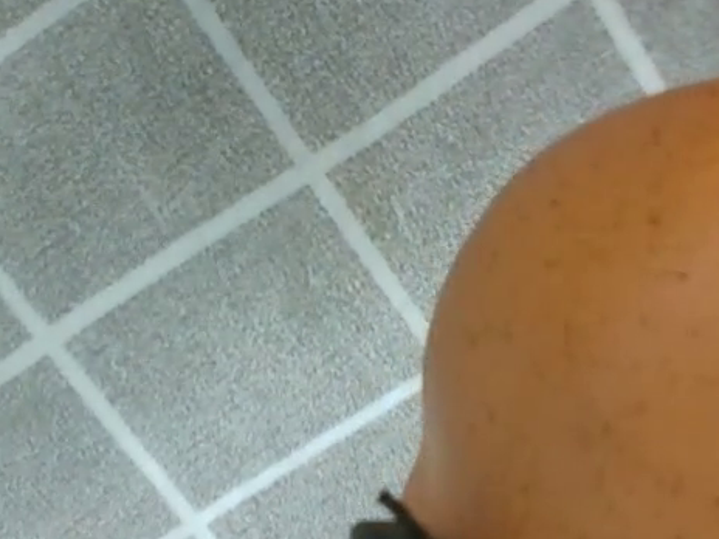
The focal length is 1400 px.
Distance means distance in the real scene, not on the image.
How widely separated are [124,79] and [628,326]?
0.122 m

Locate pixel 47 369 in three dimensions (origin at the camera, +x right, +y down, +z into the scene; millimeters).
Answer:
(-47, 15, 209)

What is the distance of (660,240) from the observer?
0.093m

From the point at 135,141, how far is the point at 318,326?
0.039 meters

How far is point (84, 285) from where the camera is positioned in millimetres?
206

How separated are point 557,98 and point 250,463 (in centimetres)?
7.3

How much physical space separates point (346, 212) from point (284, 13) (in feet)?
0.101

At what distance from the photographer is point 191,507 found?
219 millimetres

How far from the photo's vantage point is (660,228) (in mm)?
93

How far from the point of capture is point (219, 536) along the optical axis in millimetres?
221

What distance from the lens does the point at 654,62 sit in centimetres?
20.7

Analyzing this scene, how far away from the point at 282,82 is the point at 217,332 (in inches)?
1.55

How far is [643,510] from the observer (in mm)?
88

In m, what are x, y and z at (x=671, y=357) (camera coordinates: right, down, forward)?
(0.020, 0.006, 0.090)

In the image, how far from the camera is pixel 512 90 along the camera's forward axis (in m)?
0.205

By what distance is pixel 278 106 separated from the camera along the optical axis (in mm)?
201

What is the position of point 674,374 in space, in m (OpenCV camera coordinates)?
(0.020, 0.007, 0.090)
